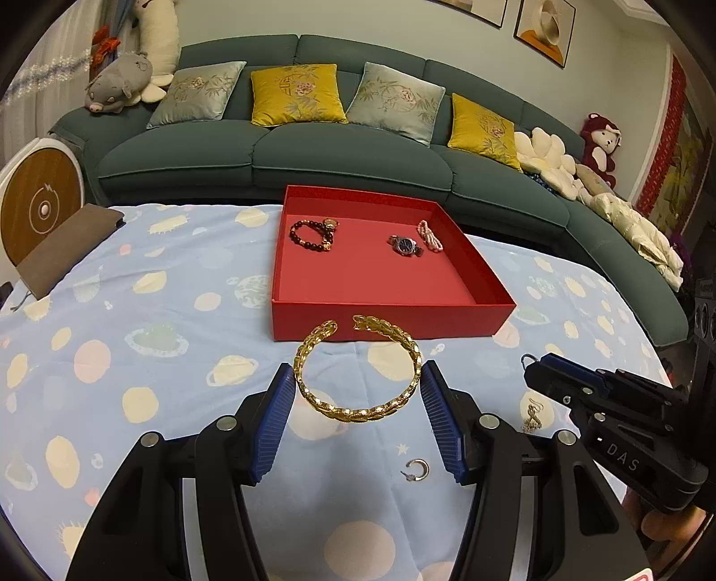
- What's the distance to the point at (156, 227) from the camera position?
- 320 mm
- How far would I have to move to get from the point at (279, 503) to the point at (422, 216) in a straight line?
- 429 mm
- Between the point at (156, 227) and the point at (189, 376), what's the distance?
- 268 mm
- how far between the point at (220, 321) and the point at (341, 309)
- 119 mm
- Depth to the point at (405, 417), please.
- 208 mm
- How far away does the point at (189, 376) sit from the point where this was shot?
- 191 mm
